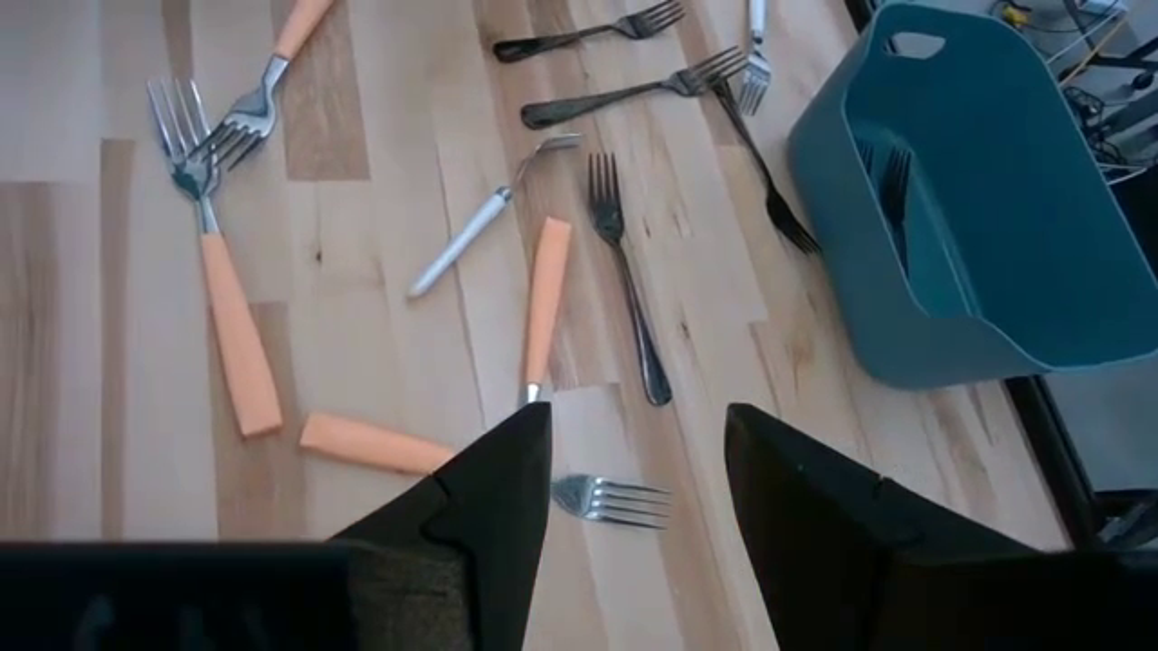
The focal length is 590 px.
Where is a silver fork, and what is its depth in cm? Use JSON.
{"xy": [601, 500], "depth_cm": 34.3}
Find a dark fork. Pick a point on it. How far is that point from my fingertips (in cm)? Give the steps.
Where the fingertips would meet: pixel (646, 427), depth ≈ 10.9 cm
Dark fork: pixel (601, 163), depth ≈ 42.6 cm
Forward = object depth − fingertip depth = 42.6 − 10.9 = 31.7 cm
Right of the fingertips ≈ -0.1 cm
Down from the fingertips ≈ -13.7 cm
Total distance = √(forward² + right² + down²) = √(31.7² + (-0.1)² + (-13.7)²) = 34.5 cm
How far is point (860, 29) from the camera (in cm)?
59.9
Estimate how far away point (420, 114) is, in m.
0.386
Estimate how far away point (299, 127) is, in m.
0.354
